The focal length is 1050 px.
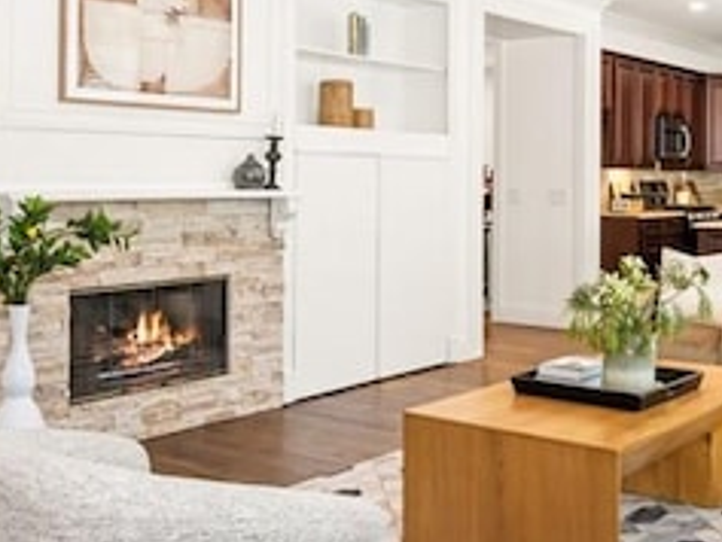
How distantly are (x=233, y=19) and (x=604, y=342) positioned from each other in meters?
2.73

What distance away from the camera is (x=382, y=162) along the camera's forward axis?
20.2 feet

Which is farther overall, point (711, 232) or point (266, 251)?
point (711, 232)

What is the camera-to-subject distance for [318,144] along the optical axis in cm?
574

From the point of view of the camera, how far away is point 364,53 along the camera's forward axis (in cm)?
622

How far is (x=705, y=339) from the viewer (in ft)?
16.2

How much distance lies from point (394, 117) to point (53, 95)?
267cm

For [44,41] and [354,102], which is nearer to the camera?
[44,41]

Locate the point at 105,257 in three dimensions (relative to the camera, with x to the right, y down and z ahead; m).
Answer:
(-1.11, -0.07, 4.74)

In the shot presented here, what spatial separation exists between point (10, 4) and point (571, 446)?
293cm

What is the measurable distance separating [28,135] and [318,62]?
2129mm

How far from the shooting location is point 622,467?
9.40 feet

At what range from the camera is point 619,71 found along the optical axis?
9.02m

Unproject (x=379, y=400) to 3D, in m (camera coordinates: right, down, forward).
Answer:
(0.11, 0.68, 5.73)

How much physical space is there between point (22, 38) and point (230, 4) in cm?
111

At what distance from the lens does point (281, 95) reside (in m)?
5.48

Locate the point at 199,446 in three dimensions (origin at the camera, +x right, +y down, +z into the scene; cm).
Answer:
(-70, 76, 483)

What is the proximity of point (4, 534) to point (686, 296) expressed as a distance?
3.58m

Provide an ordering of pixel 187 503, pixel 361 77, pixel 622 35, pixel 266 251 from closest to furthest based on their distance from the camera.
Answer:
pixel 187 503, pixel 266 251, pixel 361 77, pixel 622 35

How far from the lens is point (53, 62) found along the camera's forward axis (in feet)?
14.9

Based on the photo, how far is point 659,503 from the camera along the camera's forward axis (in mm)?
3841

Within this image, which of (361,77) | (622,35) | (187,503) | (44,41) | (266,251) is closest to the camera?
(187,503)
